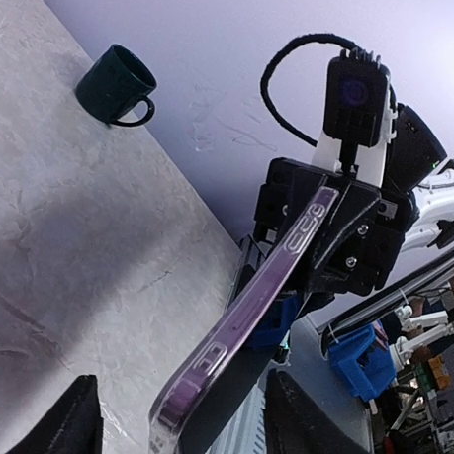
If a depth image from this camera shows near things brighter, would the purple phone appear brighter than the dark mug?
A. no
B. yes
B

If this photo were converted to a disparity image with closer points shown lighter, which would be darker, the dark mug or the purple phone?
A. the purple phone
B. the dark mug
B

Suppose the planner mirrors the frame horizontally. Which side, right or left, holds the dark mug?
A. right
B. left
A

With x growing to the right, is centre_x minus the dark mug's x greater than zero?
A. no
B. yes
B

